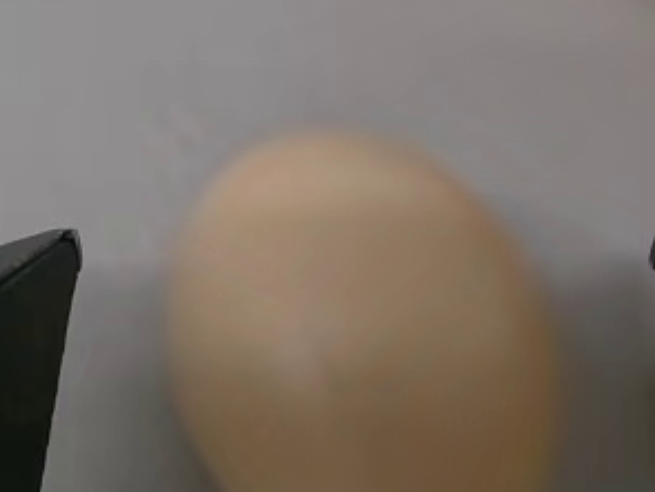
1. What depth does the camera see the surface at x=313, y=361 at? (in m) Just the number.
0.080
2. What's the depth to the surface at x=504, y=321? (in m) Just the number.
0.087
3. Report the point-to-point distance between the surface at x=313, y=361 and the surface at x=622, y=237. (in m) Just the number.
0.051
